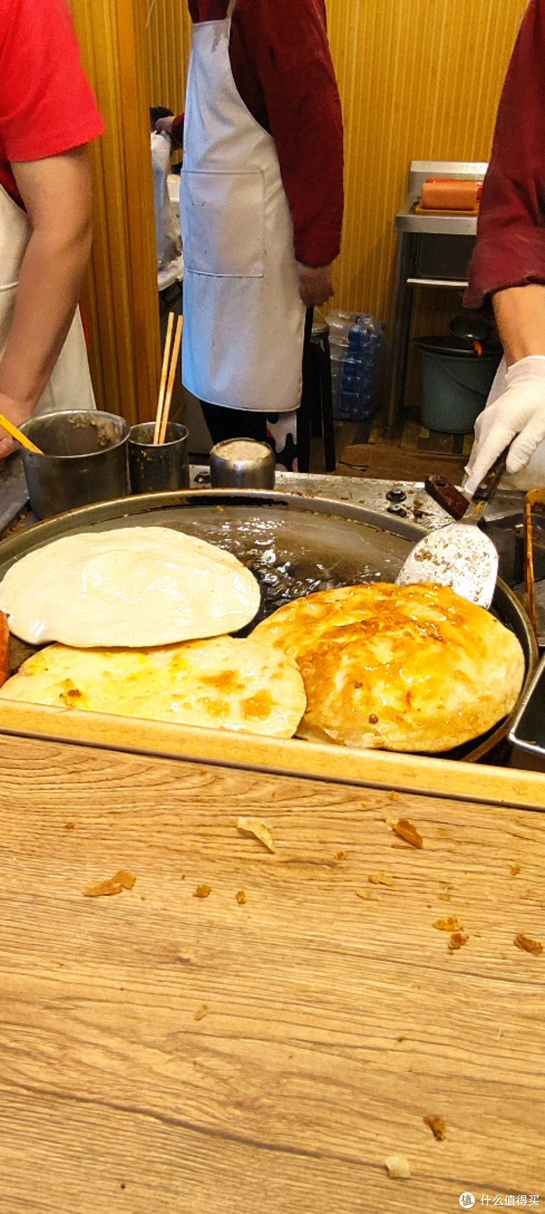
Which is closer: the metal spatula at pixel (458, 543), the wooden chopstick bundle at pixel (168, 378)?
The metal spatula.
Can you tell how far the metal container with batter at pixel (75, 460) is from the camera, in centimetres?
134.3 centimetres.
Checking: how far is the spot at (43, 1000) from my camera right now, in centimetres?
69.9 centimetres.
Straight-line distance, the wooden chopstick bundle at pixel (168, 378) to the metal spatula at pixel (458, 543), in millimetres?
501 millimetres.
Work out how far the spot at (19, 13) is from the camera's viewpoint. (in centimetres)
145.9 centimetres.
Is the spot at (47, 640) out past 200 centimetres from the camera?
No.
